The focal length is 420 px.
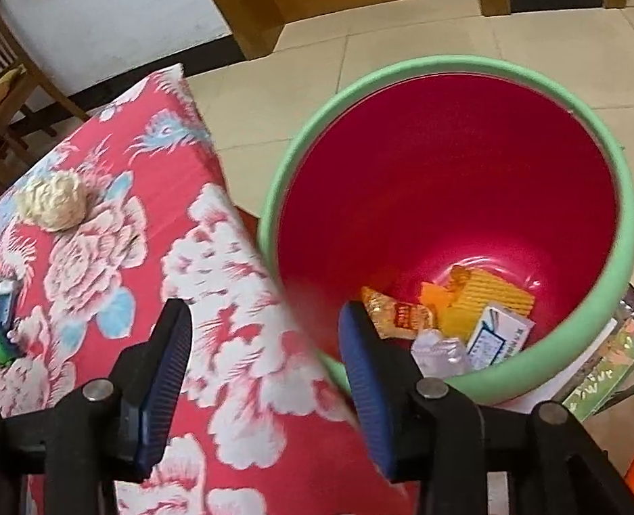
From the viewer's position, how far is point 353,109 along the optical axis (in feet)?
1.016

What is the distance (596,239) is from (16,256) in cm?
49.2

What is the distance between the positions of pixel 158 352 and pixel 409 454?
0.196 ft

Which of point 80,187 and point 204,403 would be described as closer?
point 204,403

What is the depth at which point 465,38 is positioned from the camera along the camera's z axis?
108.6cm

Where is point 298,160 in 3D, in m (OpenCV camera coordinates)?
(-0.014, -0.073, 0.306)

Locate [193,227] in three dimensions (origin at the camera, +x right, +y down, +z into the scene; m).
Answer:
(-0.079, -0.019, 0.260)

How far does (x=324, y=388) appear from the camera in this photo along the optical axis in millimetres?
181

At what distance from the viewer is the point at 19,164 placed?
1445 mm

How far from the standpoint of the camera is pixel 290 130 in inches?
45.61

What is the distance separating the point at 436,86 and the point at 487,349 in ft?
0.783

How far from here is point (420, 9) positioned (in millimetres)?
1238

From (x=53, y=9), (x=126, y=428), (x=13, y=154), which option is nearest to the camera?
(x=126, y=428)

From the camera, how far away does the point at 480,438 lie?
0.068 metres

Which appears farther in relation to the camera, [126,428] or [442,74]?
[442,74]

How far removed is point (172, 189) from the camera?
290 millimetres

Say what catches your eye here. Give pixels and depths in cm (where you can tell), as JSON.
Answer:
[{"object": "white packet", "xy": [498, 335], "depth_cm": 35.7}, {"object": "booklet", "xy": [614, 352]}]

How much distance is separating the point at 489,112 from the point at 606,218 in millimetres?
132
